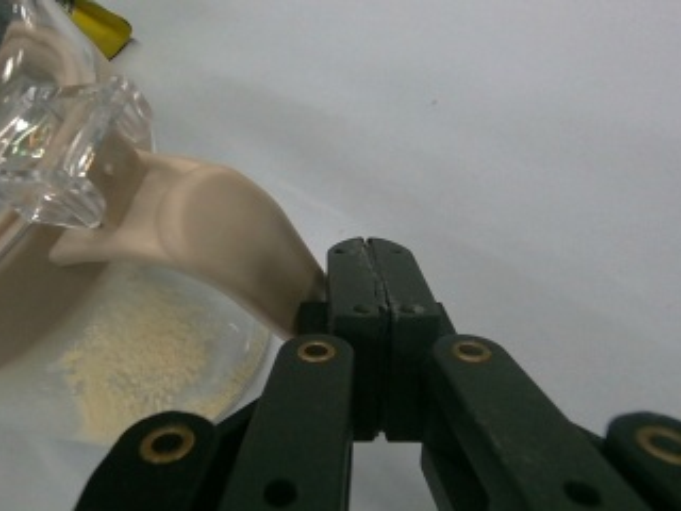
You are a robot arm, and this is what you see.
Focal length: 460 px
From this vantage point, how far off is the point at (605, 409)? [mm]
~121 millimetres
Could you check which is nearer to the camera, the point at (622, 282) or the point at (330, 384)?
the point at (330, 384)
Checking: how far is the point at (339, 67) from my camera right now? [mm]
~205 millimetres
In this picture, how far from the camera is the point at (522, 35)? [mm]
~190 millimetres
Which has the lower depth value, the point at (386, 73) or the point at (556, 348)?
the point at (556, 348)
